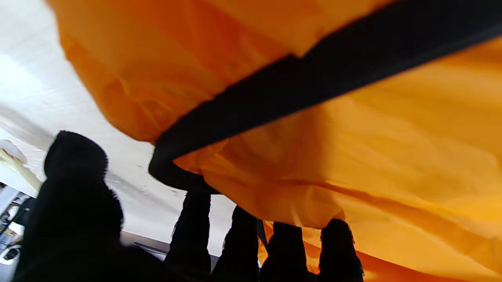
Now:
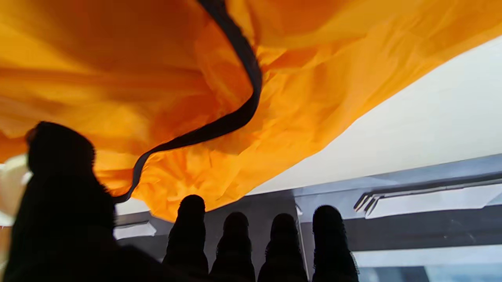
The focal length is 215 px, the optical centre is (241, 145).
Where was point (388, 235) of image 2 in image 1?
out of view
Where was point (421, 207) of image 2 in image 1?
out of view
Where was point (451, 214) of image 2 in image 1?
out of view
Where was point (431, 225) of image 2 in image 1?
out of view
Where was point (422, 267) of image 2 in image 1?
out of view
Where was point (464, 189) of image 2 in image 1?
out of view
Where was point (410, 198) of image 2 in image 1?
out of view
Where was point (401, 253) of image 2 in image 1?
out of view
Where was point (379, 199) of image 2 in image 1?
out of view
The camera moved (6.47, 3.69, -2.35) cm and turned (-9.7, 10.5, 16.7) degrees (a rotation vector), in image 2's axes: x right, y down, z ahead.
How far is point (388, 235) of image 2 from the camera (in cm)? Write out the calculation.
Same point in image 1: out of view, so can't triangulate
Estimated depth ≈ 40.9 cm
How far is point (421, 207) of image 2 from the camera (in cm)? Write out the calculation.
Same point in image 1: out of view, so can't triangulate
Estimated depth ≈ 40.1 cm
